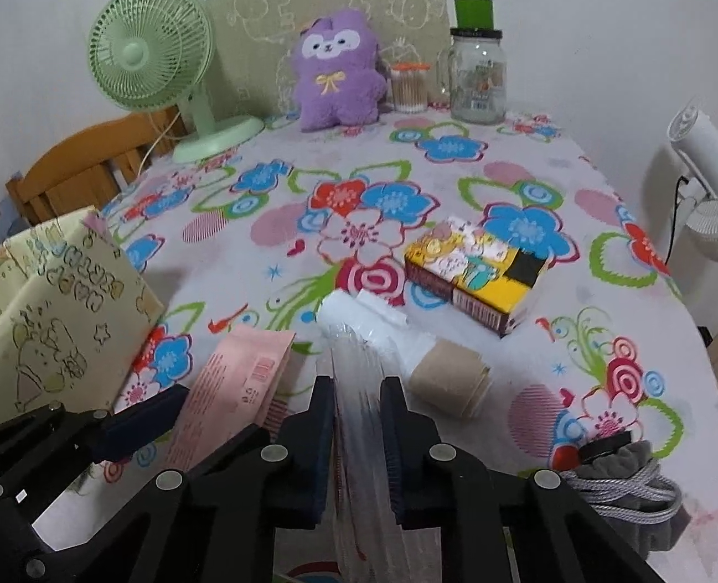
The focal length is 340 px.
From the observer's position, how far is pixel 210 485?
6.6 cm

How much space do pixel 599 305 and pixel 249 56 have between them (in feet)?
2.198

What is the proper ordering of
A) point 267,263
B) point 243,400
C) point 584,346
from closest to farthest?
point 243,400, point 584,346, point 267,263

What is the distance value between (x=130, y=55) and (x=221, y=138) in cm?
21.7

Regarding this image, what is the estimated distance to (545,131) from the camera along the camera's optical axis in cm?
39.2

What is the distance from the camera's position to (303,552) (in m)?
0.111

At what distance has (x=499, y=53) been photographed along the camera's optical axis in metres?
0.345

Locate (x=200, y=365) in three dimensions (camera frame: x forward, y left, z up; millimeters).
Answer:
(190, 97, -45)

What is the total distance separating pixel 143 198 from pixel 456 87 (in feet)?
1.557

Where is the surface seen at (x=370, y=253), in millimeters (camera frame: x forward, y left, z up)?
(241, -8, 27)

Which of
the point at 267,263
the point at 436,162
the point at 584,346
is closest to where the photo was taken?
the point at 584,346

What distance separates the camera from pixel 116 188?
751 millimetres

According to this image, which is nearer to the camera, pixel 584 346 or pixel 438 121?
pixel 584 346

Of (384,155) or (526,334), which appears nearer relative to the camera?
(526,334)

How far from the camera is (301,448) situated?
8.2 centimetres

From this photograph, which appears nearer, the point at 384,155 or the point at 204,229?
the point at 204,229

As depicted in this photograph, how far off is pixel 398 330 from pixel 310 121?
1.341 feet

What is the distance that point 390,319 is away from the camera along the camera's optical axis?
0.559ft

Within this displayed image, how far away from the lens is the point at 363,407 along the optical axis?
0.429ft

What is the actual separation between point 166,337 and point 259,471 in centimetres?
18.1

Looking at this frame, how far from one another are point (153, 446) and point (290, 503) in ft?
0.460

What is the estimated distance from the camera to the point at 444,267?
0.185 metres

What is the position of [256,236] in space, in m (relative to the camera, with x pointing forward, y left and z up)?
(0.279, 0.087, 0.047)
